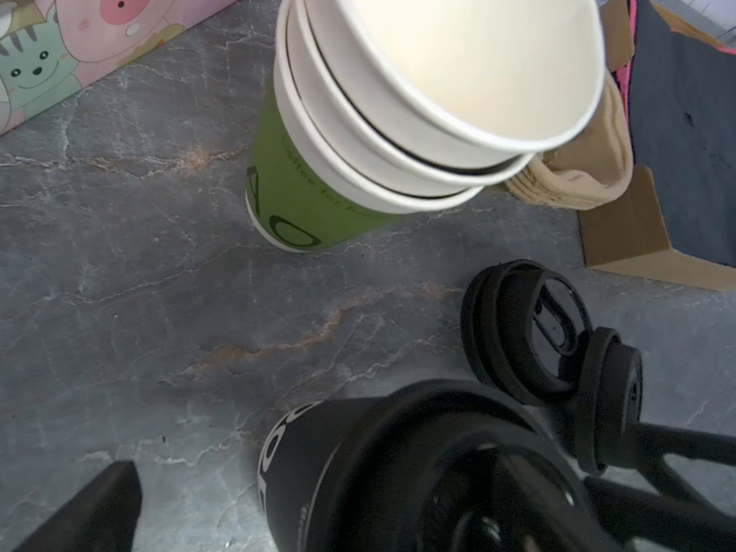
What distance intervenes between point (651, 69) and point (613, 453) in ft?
0.923

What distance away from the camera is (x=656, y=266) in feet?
1.101

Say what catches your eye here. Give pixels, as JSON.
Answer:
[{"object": "cup wall", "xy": [344, 492]}]

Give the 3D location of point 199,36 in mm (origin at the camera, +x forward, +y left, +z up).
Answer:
(209, 100, 132)

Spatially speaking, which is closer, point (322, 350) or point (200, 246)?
point (200, 246)

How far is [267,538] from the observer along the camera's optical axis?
18.1cm

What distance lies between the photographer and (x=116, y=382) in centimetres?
15.9

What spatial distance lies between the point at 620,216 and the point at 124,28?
345 mm

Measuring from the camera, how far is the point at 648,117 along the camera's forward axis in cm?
33.5

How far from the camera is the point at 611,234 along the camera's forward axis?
1.076 feet

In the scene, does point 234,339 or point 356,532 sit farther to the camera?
point 234,339

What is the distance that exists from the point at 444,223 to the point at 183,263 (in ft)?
0.576

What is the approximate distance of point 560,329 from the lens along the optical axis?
26.9 cm

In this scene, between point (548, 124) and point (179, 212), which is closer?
point (548, 124)

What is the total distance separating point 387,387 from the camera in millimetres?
231

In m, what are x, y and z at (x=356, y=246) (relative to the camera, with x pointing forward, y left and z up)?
(0.238, 0.009, 0.017)

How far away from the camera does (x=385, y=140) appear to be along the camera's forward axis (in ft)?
0.318

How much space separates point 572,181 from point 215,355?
8.85 inches
